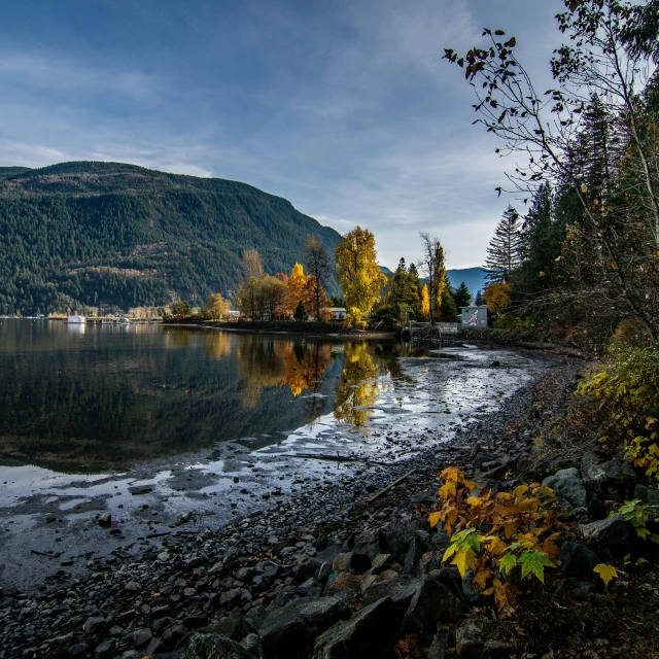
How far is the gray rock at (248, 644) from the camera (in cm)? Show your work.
Opposite edges: (253, 633), (253, 655)
Real span: about 21.0 cm
Apparent span = 655 - 633 = 22 px
Focal length: about 440 px
Distance from the camera = focal length * real span / apparent span = 440 * 21.0 / 22 = 420.0 cm
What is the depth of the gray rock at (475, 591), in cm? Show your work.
Opposite edges: (466, 572), (484, 602)
Real span: about 29.9 cm
Apparent span = sqrt((484 - 466)^2 + (602 - 572)^2) = 35 px
Distance from the camera = focal length * real span / apparent span = 440 * 29.9 / 35 = 375.9 cm
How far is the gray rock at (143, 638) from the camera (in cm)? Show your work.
Opposite edges: (132, 637), (152, 637)
Real span: about 22.0 cm
Apparent span = 152 - 132 = 20 px
Distance from the camera = focal length * real span / apparent span = 440 * 22.0 / 20 = 484.0 cm
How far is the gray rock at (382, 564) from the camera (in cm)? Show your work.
Opposite edges: (368, 572), (392, 556)
Real span: about 34.1 cm
Apparent span = sqrt((392 - 368)^2 + (572 - 556)^2) = 29 px
Distance from the camera = focal length * real span / apparent span = 440 * 34.1 / 29 = 517.4 cm
